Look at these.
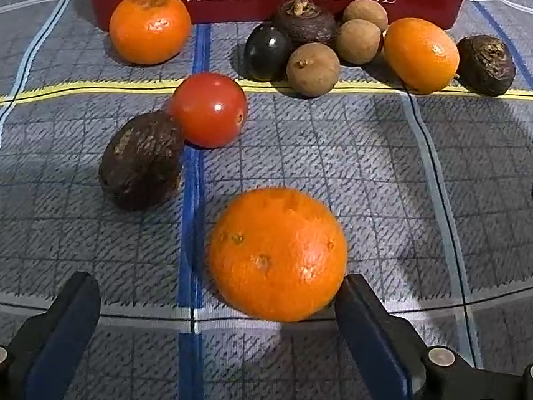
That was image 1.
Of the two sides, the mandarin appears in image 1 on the left.
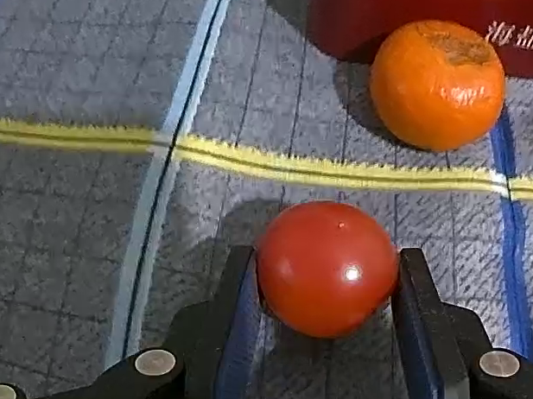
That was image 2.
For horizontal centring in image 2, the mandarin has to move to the left.
